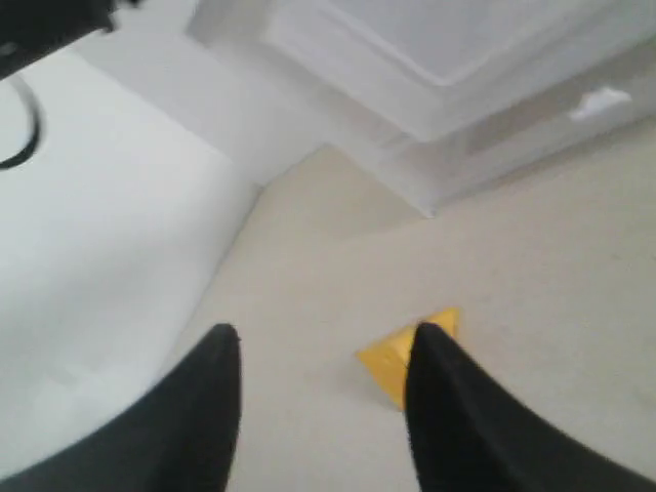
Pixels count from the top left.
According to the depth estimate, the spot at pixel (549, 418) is 9.4 inches from the camera.
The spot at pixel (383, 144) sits 15.1 inches from the camera.
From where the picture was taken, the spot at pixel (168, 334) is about 33.2 inches away.
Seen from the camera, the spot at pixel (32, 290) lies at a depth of 29.3 inches.
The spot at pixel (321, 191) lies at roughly 27.7 inches from the camera.
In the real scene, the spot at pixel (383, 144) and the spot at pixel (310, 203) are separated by 13.3 inches, point to point.
